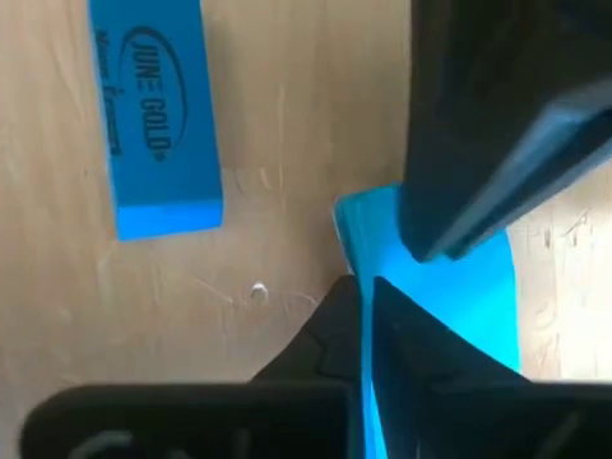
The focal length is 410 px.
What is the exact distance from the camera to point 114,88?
0.210 ft

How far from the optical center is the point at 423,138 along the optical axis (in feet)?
0.296

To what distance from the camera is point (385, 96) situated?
9.2cm

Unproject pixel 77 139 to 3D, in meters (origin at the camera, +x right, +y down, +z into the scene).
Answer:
(-0.035, -0.014, 0.066)

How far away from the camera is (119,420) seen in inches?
1.43

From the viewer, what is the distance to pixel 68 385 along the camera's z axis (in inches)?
2.66

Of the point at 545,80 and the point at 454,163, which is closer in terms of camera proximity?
the point at 545,80

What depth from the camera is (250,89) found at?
0.078m

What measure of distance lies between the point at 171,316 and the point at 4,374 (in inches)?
0.96

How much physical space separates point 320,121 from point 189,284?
0.041m

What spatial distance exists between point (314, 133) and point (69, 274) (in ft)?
0.166

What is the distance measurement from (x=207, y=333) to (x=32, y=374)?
0.088 ft

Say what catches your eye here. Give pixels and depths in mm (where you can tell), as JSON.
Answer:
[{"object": "small blue rectangular eraser", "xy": [157, 121]}, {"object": "pale wooden tabletop", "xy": [10, 293], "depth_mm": 63}]

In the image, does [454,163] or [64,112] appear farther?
[454,163]

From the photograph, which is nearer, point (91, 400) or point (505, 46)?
point (91, 400)

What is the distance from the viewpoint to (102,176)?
2.68 inches

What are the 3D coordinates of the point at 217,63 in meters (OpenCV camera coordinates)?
(-0.016, -0.030, 0.075)

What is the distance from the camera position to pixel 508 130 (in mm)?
74
